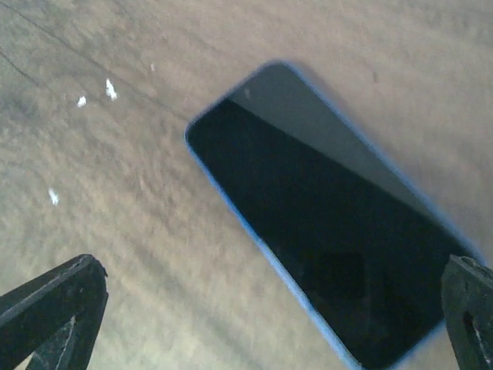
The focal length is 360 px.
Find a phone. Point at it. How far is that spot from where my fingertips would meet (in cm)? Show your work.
Where the fingertips would meet: at (273, 278), depth: about 9.5 cm
Phone: at (358, 244), depth: about 16.0 cm
Ahead = object depth - fingertip depth = 16.0 - 9.5 = 6.5 cm
Right of the fingertips: about 3.9 cm
Down from the fingertips: about 0.9 cm
Distance = sqrt(ahead^2 + right^2 + down^2) = sqrt(6.5^2 + 3.9^2 + 0.9^2) = 7.6 cm
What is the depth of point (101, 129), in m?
0.213
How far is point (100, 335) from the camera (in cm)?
17.2
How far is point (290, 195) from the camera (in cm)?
17.2
